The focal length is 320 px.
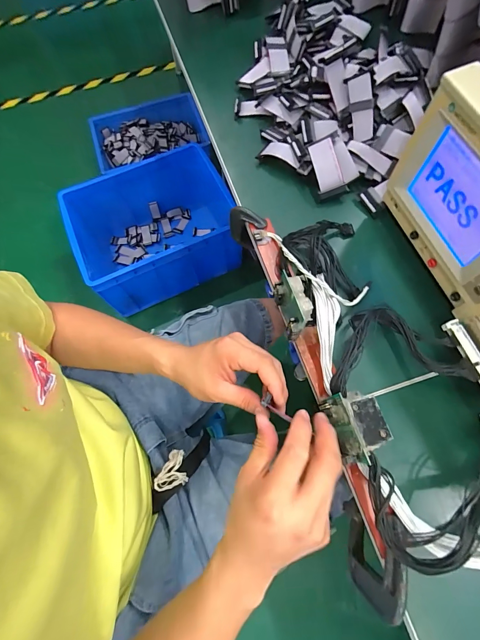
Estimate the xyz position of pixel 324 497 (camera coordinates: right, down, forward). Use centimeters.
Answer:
(6.6, 13.9, 25.7)

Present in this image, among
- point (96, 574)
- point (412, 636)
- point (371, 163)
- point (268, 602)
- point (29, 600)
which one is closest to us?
point (29, 600)

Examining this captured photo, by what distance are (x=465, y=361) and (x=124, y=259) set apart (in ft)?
4.116

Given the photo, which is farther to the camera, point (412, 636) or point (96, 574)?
point (412, 636)

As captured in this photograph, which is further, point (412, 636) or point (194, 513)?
point (194, 513)

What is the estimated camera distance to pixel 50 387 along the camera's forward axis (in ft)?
1.004

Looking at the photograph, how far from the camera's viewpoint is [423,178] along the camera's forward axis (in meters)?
0.368

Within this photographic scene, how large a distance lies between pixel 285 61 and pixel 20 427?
0.685 metres

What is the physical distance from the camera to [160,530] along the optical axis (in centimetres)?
42.7

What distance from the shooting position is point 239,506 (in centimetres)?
27.2

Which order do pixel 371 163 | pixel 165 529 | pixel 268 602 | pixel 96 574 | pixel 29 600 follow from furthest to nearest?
pixel 268 602
pixel 371 163
pixel 165 529
pixel 96 574
pixel 29 600

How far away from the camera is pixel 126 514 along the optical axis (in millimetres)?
346

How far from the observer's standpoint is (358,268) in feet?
1.455

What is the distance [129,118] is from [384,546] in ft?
5.823

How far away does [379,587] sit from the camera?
0.315 m

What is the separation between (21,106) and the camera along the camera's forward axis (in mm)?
1749

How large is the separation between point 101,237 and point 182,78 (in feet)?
4.343

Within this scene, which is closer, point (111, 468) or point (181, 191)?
point (111, 468)

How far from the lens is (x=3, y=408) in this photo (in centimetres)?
24.0

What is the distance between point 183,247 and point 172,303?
1.108 ft

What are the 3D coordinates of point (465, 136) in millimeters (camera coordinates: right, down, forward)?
(210, -172, 293)

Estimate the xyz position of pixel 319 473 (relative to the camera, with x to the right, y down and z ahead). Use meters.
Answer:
(0.063, 0.123, 0.260)

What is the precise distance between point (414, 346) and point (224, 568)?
289mm
